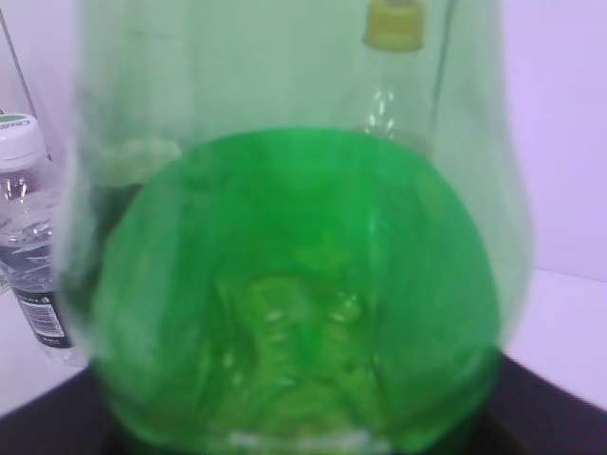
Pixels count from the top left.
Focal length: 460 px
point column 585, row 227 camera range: 0.399 m
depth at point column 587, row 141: 0.354 m
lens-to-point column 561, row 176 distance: 0.378 m
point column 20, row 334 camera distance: 0.389 m
